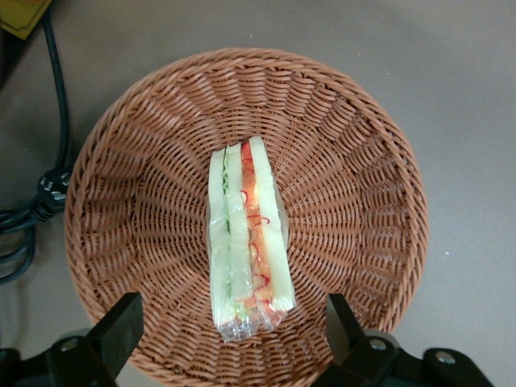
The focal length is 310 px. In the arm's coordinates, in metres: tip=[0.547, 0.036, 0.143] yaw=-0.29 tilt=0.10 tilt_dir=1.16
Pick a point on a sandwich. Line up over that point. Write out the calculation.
Sandwich: pixel (244, 239)
Where the gripper would land: (238, 286)
Gap right in the image ≈ 0.004 m
Gap up in the image ≈ 0.023 m
Image right, in the arm's axes = (cos(yaw), sin(yaw)) = (cos(-0.29), sin(-0.29)) = (0.958, -0.286)
Image up, in the arm's axes = (-sin(yaw), cos(yaw)) = (0.286, 0.958)
Move = gap right × image right + gap up × image up = 0.004 × (0.958, -0.286) + 0.023 × (0.286, 0.958) = (0.010, 0.021) m
Goal = tip + move = (0.547, 0.036) + (0.010, 0.021) = (0.557, 0.057) m
Distance to move = √(0.010² + 0.021²) = 0.023 m
Already lined up (within 0.02 m)? 0.023 ≥ 0.02, so no
